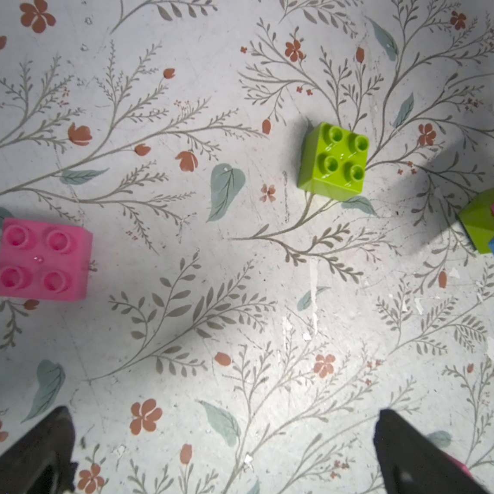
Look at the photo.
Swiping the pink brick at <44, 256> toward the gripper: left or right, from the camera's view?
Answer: right
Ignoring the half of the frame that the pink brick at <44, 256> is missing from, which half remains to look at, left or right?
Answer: left
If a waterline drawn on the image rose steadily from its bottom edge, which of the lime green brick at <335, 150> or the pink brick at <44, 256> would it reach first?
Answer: the pink brick
